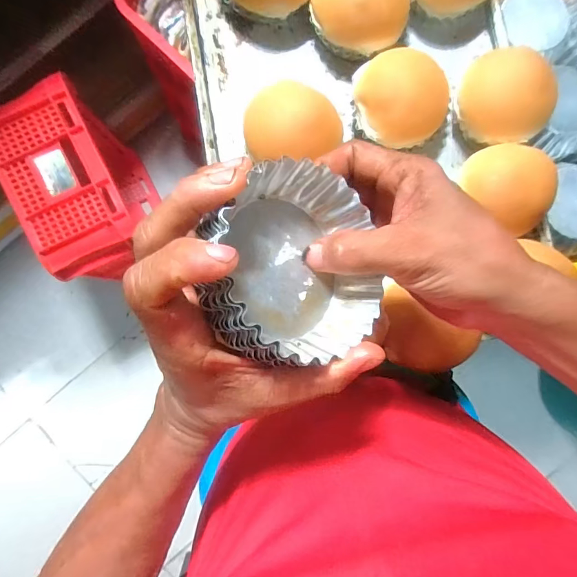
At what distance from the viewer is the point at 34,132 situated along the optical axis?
789 mm

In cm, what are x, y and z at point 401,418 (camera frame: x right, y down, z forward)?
(8.5, 9.7, 31.4)

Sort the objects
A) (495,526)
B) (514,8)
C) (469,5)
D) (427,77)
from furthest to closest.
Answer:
(514,8), (469,5), (427,77), (495,526)

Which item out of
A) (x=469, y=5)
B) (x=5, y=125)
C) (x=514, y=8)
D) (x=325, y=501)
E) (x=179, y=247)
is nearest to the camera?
(x=179, y=247)

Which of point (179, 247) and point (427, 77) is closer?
point (179, 247)

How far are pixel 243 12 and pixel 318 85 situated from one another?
0.324 feet

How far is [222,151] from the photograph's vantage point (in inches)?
16.31

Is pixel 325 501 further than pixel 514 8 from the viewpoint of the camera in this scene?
No

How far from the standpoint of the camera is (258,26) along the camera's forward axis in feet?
1.442

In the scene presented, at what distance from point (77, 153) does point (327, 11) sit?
577 millimetres

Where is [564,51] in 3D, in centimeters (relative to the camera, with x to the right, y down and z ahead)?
(33.0, -28.3, 50.3)

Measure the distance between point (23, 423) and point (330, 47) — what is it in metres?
1.333

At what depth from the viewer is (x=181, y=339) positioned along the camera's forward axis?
7.44 inches

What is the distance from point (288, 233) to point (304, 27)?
32.1 centimetres

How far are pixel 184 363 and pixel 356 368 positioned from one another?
83mm

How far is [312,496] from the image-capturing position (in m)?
0.262

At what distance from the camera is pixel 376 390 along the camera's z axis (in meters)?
0.356

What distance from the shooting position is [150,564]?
0.277 m

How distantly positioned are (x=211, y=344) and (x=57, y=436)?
1324mm

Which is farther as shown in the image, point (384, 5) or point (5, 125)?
point (5, 125)

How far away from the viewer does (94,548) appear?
0.868ft

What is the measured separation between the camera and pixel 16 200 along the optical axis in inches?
30.69

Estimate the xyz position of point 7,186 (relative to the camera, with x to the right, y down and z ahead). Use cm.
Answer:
(-51.9, -18.9, 77.7)
